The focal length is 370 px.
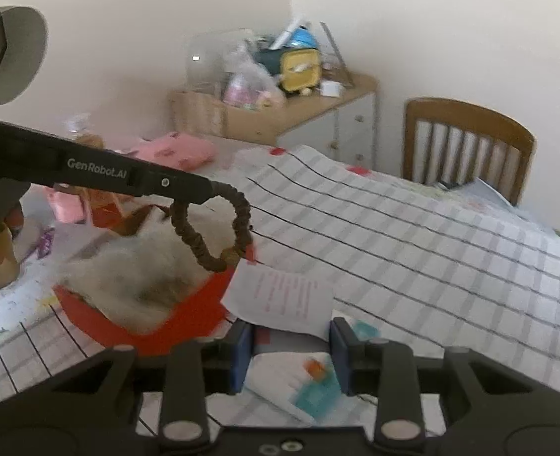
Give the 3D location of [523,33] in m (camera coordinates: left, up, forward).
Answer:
(-0.716, 0.588, 0.812)

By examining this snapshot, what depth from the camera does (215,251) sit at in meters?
0.389

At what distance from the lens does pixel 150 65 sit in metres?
0.863

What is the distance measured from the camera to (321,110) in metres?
0.948

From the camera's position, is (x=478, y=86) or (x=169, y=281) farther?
(x=478, y=86)

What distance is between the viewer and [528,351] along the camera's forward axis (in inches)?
11.99

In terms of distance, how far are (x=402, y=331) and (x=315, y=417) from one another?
0.140m

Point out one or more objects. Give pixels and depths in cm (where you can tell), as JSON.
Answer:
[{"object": "scrunchie", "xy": [212, 237]}, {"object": "red basket", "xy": [143, 332], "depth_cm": 30.0}, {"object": "white packet", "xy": [282, 297], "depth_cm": 12.7}]

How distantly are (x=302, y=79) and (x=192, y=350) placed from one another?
43.26 inches

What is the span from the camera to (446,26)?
0.954m

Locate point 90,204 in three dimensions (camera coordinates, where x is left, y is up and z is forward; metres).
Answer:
(0.300, 0.039, 0.532)

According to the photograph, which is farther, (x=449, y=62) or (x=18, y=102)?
(x=449, y=62)

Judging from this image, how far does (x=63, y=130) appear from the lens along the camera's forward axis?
726mm

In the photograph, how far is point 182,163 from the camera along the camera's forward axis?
700 millimetres

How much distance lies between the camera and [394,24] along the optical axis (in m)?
1.051

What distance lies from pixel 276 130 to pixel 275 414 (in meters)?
0.645

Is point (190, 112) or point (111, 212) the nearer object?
point (111, 212)

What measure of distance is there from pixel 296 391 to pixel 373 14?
120.5 cm
